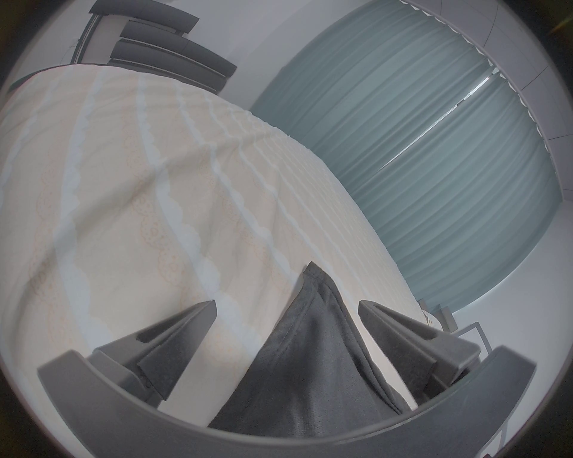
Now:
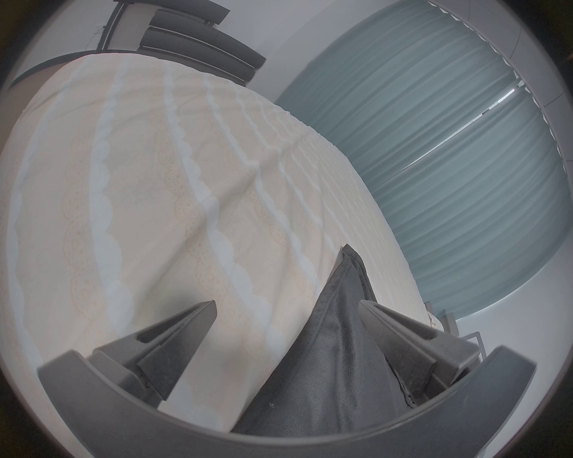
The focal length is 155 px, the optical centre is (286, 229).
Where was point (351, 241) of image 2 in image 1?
[321, 253]
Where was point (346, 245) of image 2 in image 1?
[311, 264]
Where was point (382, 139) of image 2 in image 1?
[358, 139]
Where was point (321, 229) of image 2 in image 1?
[269, 246]
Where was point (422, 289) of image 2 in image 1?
[414, 287]
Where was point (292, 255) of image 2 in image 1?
[202, 297]
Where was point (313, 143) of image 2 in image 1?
[278, 142]
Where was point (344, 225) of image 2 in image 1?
[312, 234]
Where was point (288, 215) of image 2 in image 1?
[206, 232]
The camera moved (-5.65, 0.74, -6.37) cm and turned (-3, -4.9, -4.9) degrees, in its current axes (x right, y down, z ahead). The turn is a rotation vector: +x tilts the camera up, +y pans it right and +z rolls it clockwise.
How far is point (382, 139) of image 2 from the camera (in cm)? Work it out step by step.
In image 1: (358, 139)
Lens distortion: too large to triangulate
Estimated depth ≈ 115.7 cm
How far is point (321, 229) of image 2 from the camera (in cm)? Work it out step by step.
In image 1: (269, 246)
Lens distortion: small
With the camera's turn undone = (269, 246) rotated by (3, 4.9, 4.9) degrees = (281, 237)
Disparity in x = 281 − 321 = -40 px
Pixels from centre = 281 − 286 = -5 px
Depth = (focal length × move right − pixels from centre × move ahead) ÷ disparity = (155 × (-5.65) − (-5) × (-6.37)) ÷ (-40) = (-875.75 − 31.85) ÷ (-40) = -907.6 ÷ (-40) = 22.7 cm
